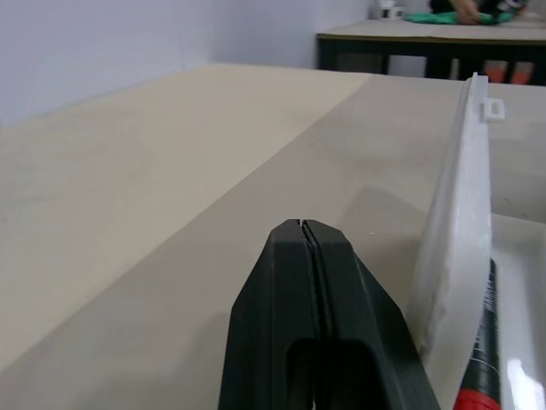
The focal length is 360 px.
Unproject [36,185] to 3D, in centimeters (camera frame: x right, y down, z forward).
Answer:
(-20.7, -1.8, 31.3)

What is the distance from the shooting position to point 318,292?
0.065 metres

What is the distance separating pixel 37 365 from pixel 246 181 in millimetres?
189

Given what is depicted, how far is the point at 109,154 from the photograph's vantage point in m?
0.365

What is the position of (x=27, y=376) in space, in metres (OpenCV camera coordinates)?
(-0.108, 0.076, 0.156)

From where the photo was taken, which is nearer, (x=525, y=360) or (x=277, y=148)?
(x=525, y=360)

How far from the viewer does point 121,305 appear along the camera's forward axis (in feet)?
0.622

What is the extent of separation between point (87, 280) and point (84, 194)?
4.52 inches

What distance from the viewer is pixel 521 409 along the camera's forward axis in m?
0.136

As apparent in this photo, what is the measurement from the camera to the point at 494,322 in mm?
150

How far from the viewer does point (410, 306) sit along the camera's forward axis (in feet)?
0.248

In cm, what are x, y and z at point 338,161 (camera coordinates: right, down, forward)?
(6.1, -4.0, 33.1)

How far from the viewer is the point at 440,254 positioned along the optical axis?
0.070m

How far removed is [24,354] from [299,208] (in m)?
0.179

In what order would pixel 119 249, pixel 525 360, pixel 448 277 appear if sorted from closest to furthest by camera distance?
pixel 448 277, pixel 525 360, pixel 119 249

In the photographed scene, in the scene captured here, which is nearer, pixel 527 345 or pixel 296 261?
pixel 296 261

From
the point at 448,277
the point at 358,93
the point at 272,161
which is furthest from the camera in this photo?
the point at 358,93

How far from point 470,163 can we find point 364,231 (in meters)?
0.149

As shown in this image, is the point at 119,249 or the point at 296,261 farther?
the point at 119,249

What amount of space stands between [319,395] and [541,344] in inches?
5.93

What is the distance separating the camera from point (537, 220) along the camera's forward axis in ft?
0.783

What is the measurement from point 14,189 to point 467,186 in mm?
351

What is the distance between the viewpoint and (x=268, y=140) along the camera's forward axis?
0.382 metres
